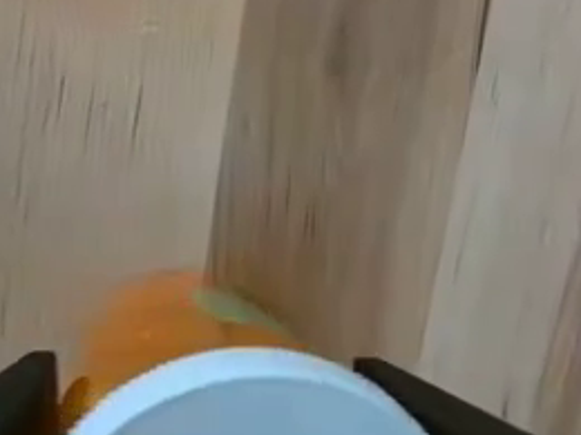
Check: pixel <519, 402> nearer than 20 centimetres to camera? Yes.
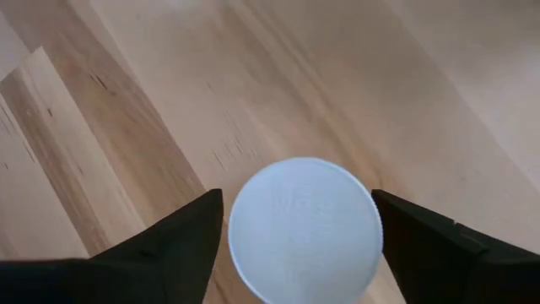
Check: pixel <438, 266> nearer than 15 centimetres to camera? Yes.
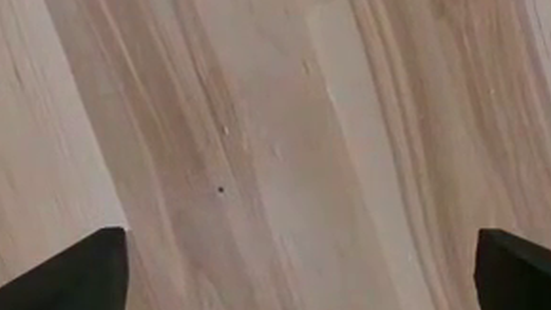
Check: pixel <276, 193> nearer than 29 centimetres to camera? Yes.
